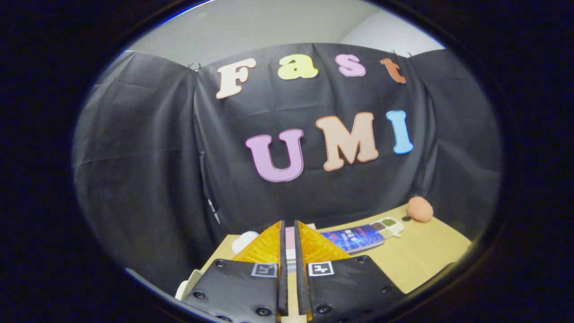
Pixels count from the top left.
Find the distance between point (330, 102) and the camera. about 0.770 m
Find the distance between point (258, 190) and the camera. about 0.876 m
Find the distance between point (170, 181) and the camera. about 0.544 m
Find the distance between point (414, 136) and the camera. about 0.756 m
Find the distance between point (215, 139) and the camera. about 0.823 m
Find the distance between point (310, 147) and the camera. about 0.817 m
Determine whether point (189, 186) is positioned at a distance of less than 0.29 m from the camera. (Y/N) N
